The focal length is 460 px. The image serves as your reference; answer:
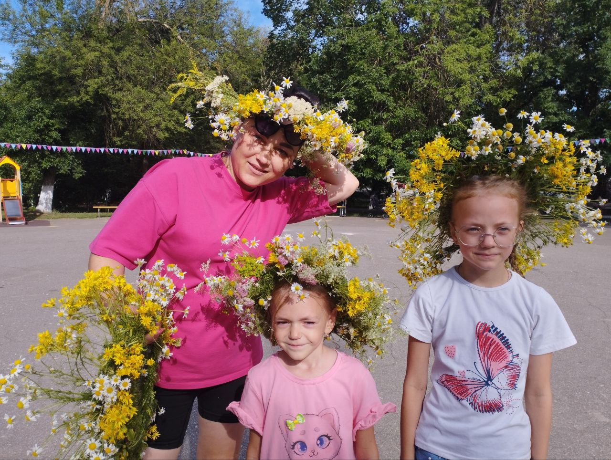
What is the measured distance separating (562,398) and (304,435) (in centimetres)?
281

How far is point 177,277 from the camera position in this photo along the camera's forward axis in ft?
6.18

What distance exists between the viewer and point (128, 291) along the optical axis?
5.63ft

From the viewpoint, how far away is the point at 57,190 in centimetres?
2625

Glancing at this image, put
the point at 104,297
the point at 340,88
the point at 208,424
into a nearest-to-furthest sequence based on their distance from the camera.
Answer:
the point at 104,297 < the point at 208,424 < the point at 340,88

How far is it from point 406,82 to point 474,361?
19.1 m

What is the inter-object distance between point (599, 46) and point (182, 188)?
2023cm

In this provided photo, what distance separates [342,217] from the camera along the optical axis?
20.6 meters

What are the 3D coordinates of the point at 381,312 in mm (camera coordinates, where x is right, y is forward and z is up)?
(306, 1857, -335)

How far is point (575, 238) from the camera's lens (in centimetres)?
1285

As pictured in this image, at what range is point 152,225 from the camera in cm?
183

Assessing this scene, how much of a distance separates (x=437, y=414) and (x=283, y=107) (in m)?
1.34

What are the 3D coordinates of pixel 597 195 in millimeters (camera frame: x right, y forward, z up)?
(13276, 20875, 1552)

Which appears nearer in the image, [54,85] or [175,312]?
[175,312]

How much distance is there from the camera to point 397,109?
19.1 m

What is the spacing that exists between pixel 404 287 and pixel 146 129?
17396mm

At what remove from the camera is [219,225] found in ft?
6.30

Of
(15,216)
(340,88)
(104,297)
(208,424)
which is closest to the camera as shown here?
(104,297)

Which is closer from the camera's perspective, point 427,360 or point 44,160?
point 427,360

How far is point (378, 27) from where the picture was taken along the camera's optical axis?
19734mm

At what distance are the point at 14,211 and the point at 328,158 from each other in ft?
57.5

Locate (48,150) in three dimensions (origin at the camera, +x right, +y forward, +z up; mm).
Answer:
(-11769, 21016, 3639)

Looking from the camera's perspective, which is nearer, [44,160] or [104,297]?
[104,297]
